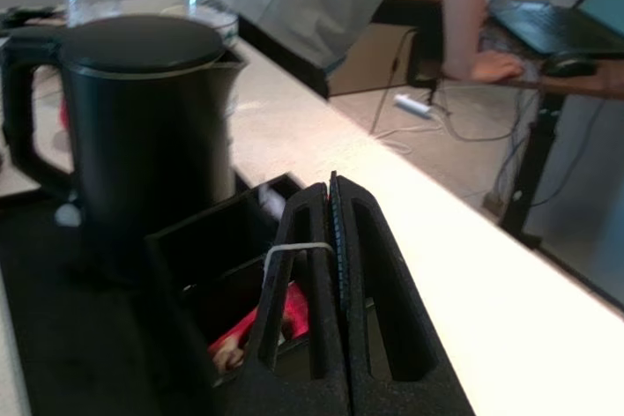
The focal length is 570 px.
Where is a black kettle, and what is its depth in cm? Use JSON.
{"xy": [150, 68], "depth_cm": 38.1}
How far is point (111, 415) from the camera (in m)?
0.366
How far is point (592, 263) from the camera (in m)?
1.598
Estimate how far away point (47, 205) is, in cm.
56.8
